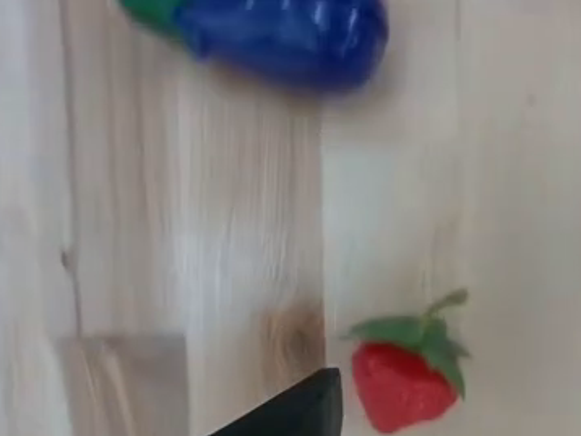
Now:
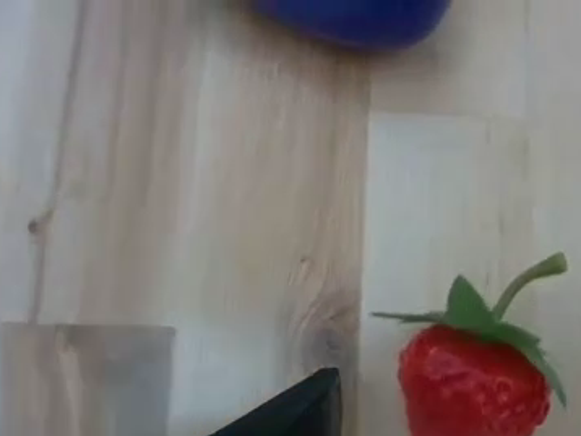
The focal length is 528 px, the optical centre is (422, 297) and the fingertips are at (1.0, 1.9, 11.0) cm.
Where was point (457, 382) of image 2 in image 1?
[392, 382]
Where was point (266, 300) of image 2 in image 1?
[252, 309]
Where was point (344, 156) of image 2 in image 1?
[303, 184]
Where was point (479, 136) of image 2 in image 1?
[418, 158]
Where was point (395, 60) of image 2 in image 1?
[343, 93]
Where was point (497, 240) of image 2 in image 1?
[433, 246]
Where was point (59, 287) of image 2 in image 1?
[92, 307]
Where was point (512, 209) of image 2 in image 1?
[445, 221]
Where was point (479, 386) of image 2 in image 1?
[406, 386]
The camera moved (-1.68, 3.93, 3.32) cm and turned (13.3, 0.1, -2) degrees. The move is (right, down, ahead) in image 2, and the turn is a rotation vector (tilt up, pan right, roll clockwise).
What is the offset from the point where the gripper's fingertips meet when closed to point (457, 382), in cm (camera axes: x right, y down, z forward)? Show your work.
Match in image 1: (392, 382)
Lens distortion: small
Without the rotation = (392, 382) rotated by (-13.3, -0.1, 2) degrees = (384, 514)
Parallax in y = 514 − 382 = 132 px
Pixels from centre = 514 − 297 = 217 px
Depth = (focal length × move down − pixels from centre × move ahead) ÷ parallax = (528 × 3.93 − 217 × 3.32) ÷ 132 = (2075.04 − 720.44) ÷ 132 = 1354.6 ÷ 132 = 10.3 cm
Right of the camera = (x − centre x) × depth ÷ focal length = (457 − 422) × 10.3 ÷ 528 = 0.7 cm
Down from the camera = (y − centre y) × depth ÷ focal length = (382 − 297) × 10.3 ÷ 528 = 1.7 cm
Offset = (right, down, depth) − fingertips = (0.7, 1.7, 10.3) − (1.0, 1.9, 11.0) = (-0.3, -0.2, -0.7) cm
Between the fingers? yes
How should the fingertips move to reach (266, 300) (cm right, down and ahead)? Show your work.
Match in image 1: (252, 309)
Lens distortion: small
Without the rotation = (252, 309) rotated by (-13.3, -0.1, 2) degrees = (243, 428)
Parallax in y = 428 − 300 = 128 px
Pixels from centre = 428 − 297 = 131 px
Depth = (focal length × move down − pixels from centre × move ahead) ÷ parallax = (528 × 3.93 − 131 × 3.32) ÷ 128 = (2075.04 − 434.92) ÷ 128 = 1640.12 ÷ 128 = 12.8 cm
Right of the camera = (x − centre x) × depth ÷ focal length = (266 − 422) × 12.8 ÷ 528 = -3.8 cm
Down from the camera = (y − centre y) × depth ÷ focal length = (300 − 297) × 12.8 ÷ 528 = 0.1 cm
Offset = (right, down, depth) − fingertips = (-3.8, 0.1, 12.8) − (1.0, 1.9, 11.0) = (-4.8, -1.8, 1.8) cm
Between the fingers? no
